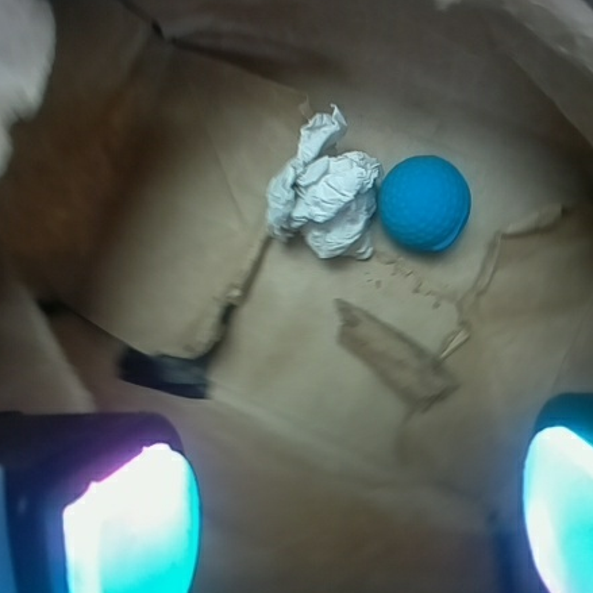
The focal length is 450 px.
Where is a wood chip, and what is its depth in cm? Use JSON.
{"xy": [395, 353], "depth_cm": 20.2}
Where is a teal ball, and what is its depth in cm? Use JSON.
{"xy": [424, 203], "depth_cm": 18.0}
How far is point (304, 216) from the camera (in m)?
0.184
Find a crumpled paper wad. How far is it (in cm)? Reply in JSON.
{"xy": [323, 203], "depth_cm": 17.6}
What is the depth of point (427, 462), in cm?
21.6
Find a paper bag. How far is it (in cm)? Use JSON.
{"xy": [85, 211], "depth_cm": 23.0}
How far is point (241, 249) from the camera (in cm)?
22.5
